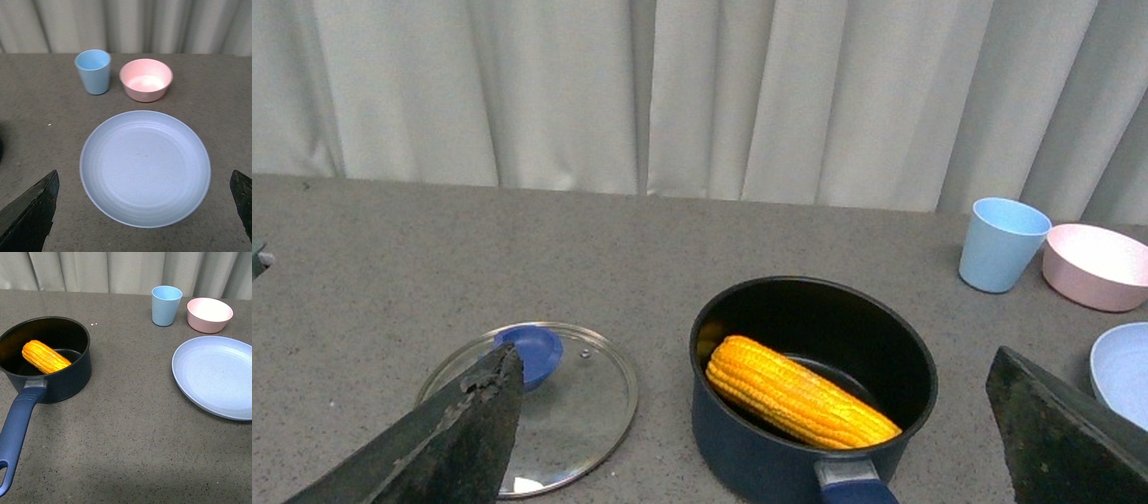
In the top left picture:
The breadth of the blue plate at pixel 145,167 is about 22.0 cm.
